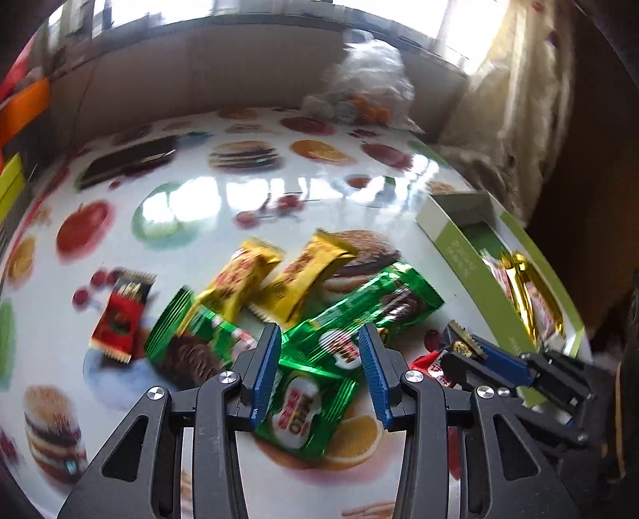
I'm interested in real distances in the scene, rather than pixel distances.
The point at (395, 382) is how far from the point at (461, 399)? Estimated: 26 mm.
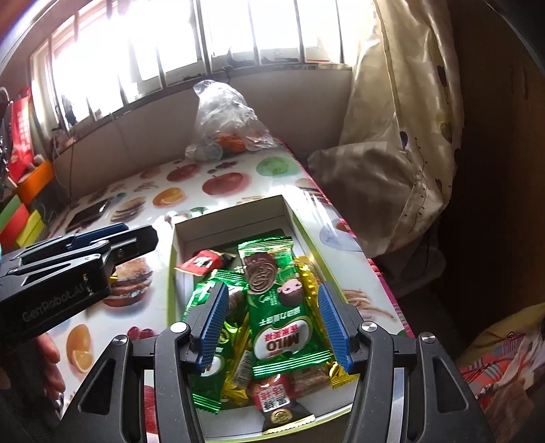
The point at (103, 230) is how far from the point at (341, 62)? Estimated: 747 mm.
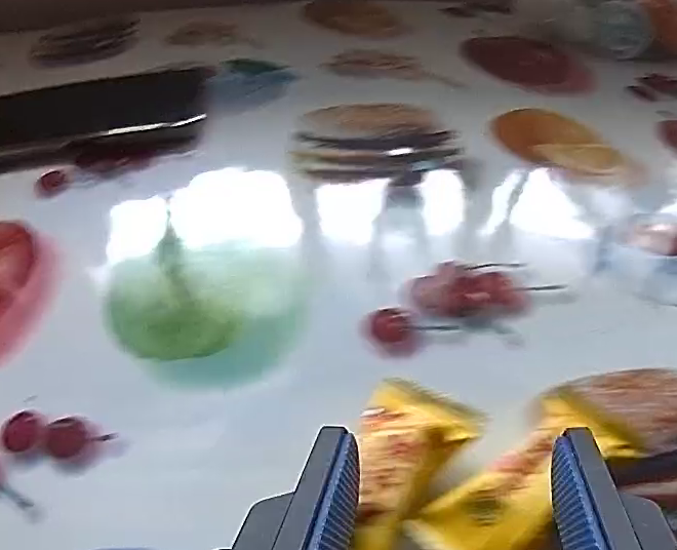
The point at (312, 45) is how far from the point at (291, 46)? Estimated: 15 mm.
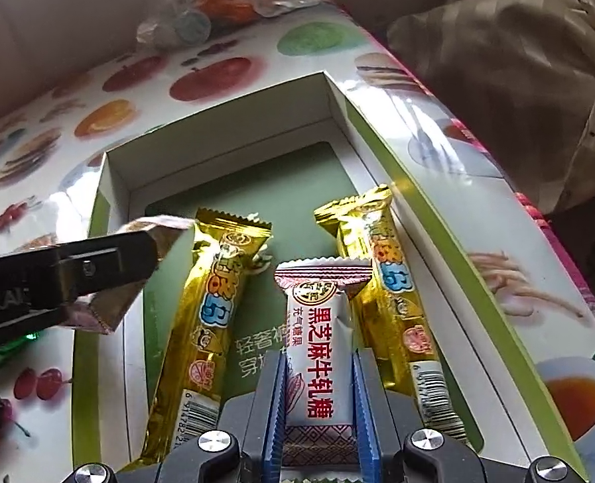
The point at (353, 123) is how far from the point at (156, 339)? Estimated: 148 mm.
